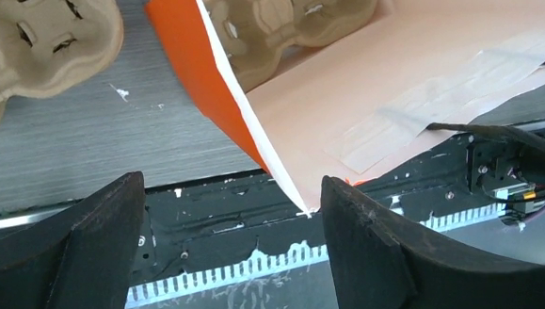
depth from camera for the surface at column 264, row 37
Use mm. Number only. 386
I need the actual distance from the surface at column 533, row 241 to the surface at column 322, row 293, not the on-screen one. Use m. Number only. 0.349
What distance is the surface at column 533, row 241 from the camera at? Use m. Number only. 0.644
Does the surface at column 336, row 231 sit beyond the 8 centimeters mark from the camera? yes
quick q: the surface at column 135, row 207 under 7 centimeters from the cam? no
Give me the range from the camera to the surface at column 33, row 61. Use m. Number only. 0.311
